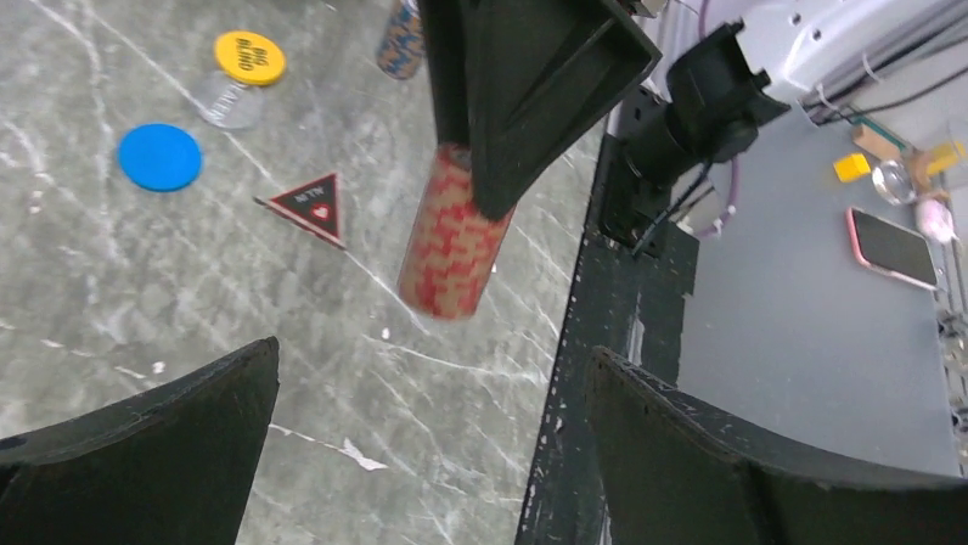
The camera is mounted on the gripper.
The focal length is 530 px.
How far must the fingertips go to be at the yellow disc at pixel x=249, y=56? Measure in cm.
About 35cm.
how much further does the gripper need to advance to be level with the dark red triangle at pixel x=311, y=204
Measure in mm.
About 207mm.
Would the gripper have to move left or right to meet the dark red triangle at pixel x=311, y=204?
Left.
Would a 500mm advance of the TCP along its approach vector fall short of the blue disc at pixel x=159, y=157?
No.
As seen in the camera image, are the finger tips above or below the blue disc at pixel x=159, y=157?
Below.
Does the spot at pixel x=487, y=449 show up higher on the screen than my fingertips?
No.
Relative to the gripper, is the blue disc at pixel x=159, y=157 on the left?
Yes.
